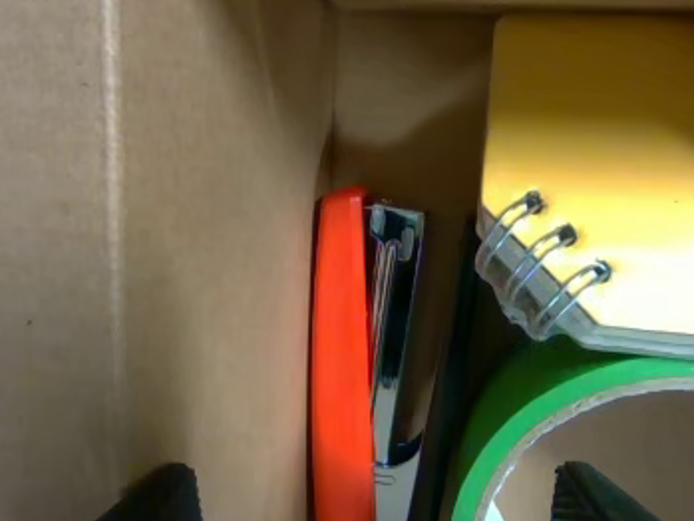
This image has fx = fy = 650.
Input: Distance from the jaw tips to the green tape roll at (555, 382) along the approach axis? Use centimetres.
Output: 3.0 centimetres
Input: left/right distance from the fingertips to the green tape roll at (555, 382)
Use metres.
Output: right 0.034 metres
